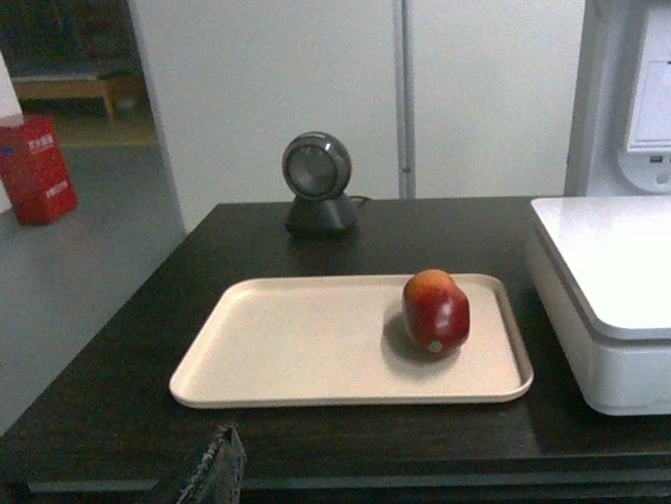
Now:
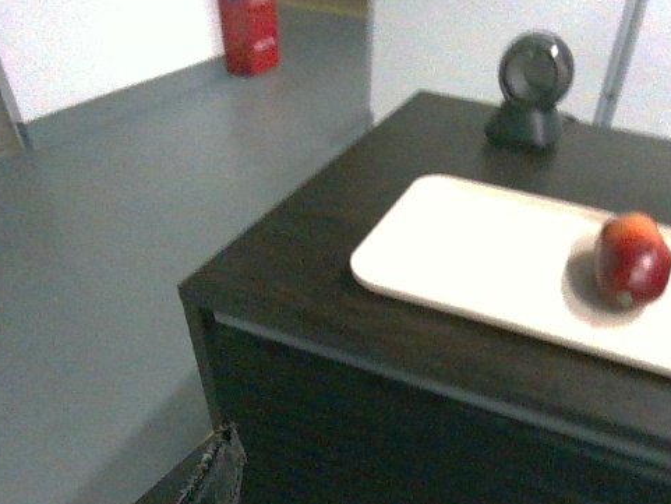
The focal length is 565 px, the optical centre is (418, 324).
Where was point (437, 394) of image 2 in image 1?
[285, 489]
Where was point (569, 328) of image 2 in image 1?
[396, 387]
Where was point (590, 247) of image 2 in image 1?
[399, 310]
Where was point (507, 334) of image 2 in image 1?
[339, 410]
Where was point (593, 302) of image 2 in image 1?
[412, 357]
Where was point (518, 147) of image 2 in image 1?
[319, 235]
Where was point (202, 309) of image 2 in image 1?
[11, 483]
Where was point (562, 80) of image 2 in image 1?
[342, 168]
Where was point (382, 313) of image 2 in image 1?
[213, 427]
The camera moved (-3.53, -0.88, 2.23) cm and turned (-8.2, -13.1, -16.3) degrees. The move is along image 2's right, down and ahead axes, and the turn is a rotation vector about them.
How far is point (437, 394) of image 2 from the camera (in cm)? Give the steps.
Same point in image 1: (285, 489)
Lens distortion: small
Corrected for the turn = (285, 489) rotated by (8.2, 13.1, 16.3) degrees = (390, 378)
Disparity in x = 390 - 437 = -47 px
Pixels from centre = 390 - 418 = -28 px
Depth = (focal length * move right - pixels from centre * move ahead) / disparity = (565 * (-3.53) - (-28) * 2.23) / (-47) = (-1994.45 - (-62.44)) / (-47) = -1932.01 / (-47) = 41.1 cm
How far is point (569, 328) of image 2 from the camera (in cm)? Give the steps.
Same point in image 1: (396, 387)
Lens distortion: small
Corrected for the turn = (396, 387) rotated by (8.2, 13.1, 16.3) degrees = (519, 317)
Disparity in x = 519 - 569 = -50 px
Pixels from centre = 519 - 418 = 101 px
Depth = (focal length * move right - pixels from centre * move ahead) / disparity = (565 * (-3.53) - 101 * 2.23) / (-50) = (-1994.45 - 225.23) / (-50) = -2219.68 / (-50) = 44.4 cm
